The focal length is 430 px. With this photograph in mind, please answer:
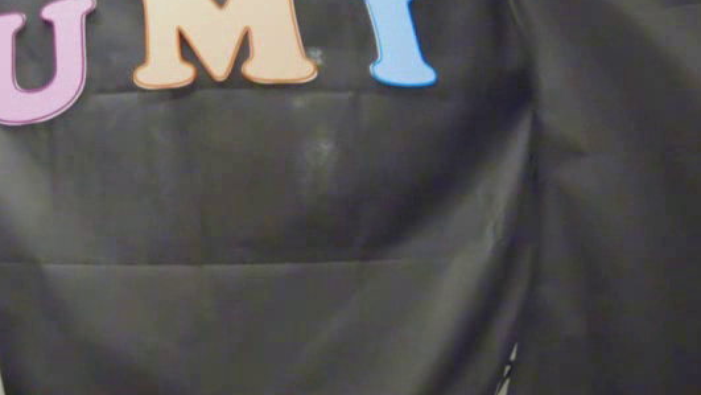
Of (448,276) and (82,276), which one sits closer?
(82,276)

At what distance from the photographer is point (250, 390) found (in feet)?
2.474

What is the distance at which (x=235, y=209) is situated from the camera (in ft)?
2.502

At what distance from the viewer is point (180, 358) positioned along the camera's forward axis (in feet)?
2.349

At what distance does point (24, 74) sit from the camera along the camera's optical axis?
654 mm

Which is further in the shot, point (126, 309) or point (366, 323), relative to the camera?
point (366, 323)

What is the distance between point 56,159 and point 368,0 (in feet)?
2.462

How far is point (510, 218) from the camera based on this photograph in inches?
36.31

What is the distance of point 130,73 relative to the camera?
28.07 inches

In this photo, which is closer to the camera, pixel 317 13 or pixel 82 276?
pixel 82 276

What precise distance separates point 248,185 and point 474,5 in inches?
30.00

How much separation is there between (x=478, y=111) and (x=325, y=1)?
408 mm

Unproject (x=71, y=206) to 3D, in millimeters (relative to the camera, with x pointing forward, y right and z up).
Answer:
(675, -505, -11)

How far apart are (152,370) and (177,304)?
164 mm

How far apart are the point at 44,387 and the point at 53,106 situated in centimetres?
66.8

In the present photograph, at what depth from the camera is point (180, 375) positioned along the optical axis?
713mm

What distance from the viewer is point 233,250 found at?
762mm

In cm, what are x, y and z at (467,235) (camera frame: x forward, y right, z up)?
(90.2, 25.7, -8.3)

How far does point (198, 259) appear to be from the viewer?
2.432 feet

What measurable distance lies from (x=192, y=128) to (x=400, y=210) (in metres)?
0.435

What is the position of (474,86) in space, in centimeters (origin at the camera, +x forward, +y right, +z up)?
(92.4, 29.9, 27.8)
